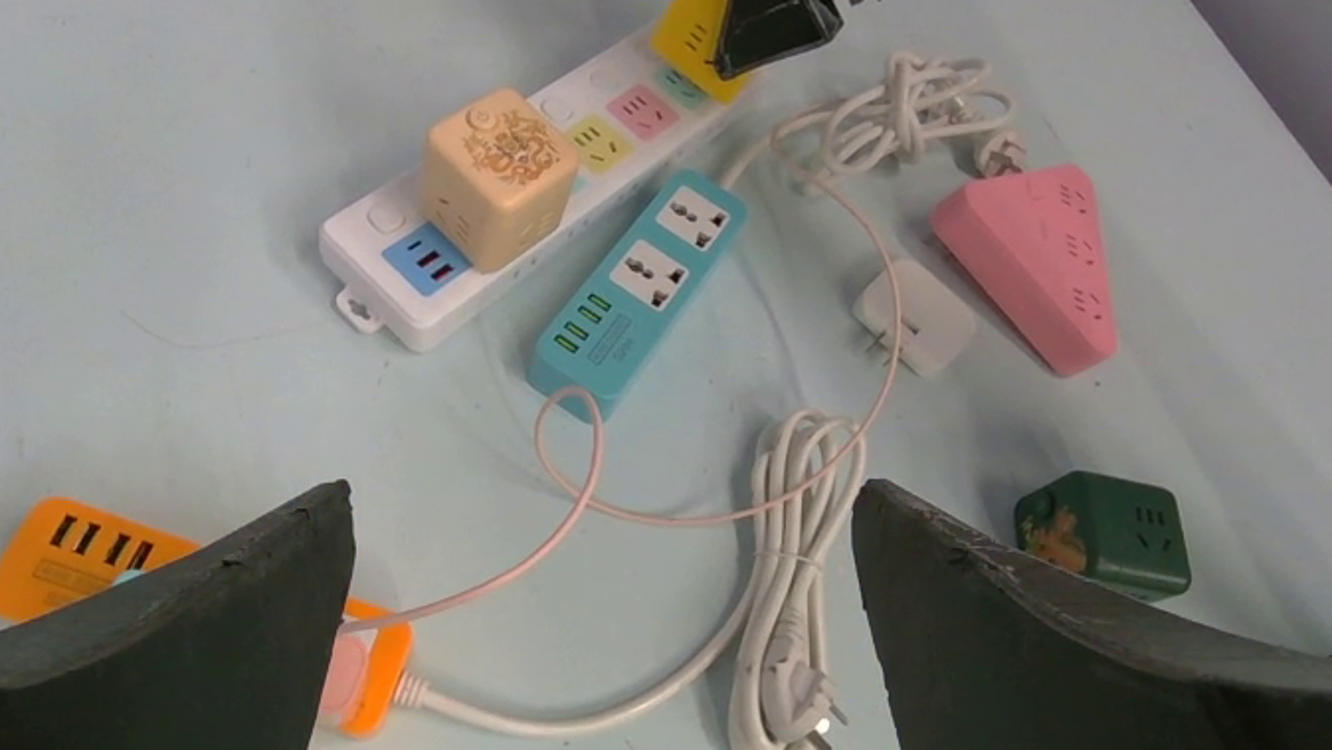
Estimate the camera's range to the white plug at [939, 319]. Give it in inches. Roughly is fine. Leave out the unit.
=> 20
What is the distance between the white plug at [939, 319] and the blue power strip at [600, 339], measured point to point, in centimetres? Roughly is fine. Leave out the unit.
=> 21
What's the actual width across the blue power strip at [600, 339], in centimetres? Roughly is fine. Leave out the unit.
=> 5
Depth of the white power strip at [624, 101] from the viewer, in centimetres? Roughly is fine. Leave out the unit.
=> 50
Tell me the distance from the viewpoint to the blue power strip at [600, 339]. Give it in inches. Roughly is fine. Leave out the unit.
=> 17
